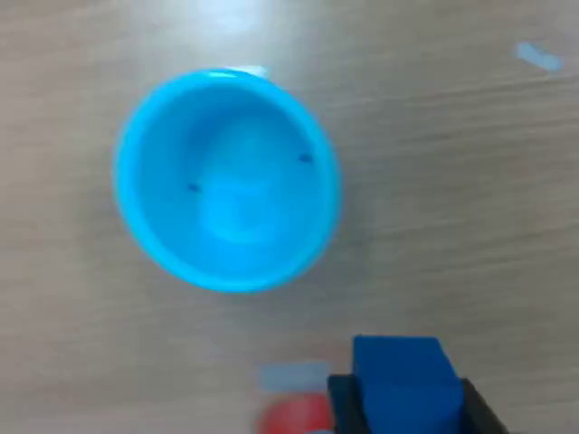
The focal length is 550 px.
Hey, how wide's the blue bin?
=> 10.5 centimeters
